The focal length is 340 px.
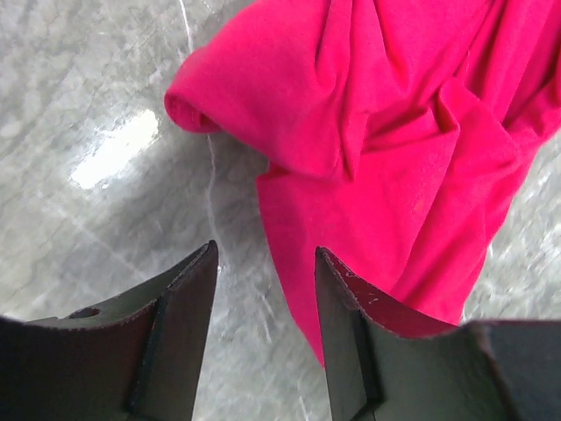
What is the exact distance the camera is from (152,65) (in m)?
0.155

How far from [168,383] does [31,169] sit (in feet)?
0.407

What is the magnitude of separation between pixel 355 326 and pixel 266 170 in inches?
4.73

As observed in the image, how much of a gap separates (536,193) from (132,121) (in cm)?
25.5

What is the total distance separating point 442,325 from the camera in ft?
0.228

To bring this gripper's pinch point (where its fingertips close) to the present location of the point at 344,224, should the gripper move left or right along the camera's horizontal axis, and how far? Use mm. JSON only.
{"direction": "right", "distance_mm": 39}

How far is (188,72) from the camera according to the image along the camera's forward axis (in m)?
0.124

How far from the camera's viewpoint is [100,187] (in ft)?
0.532

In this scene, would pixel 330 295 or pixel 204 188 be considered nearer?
pixel 330 295

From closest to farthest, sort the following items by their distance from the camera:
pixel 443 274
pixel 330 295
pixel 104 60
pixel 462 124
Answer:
pixel 330 295 < pixel 104 60 < pixel 462 124 < pixel 443 274

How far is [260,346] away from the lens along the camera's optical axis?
206mm

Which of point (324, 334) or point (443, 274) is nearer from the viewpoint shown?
point (324, 334)

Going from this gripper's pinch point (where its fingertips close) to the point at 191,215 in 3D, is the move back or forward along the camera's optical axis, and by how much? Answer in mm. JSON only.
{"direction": "forward", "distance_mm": 27}

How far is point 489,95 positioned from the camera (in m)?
0.173

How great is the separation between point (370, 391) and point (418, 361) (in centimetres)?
2.0

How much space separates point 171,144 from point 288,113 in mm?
65

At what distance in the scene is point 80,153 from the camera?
6.17 inches

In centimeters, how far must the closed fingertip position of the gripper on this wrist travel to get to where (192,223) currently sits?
5.0

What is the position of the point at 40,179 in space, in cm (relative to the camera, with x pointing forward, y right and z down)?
(15.5, -10.9, -1.5)

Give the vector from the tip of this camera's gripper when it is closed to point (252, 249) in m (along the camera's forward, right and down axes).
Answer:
(0.040, -0.009, 0.003)

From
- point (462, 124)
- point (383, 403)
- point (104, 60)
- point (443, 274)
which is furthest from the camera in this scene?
point (443, 274)

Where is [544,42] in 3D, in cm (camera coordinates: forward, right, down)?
(18.2, 14.2, -9.1)

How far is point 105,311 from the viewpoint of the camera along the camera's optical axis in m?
0.075

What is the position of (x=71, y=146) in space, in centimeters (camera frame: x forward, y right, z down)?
(15.5, -9.5, -3.0)

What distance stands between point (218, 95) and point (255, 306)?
123 millimetres

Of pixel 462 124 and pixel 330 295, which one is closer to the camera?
pixel 330 295

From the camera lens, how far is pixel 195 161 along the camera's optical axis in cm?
17.0
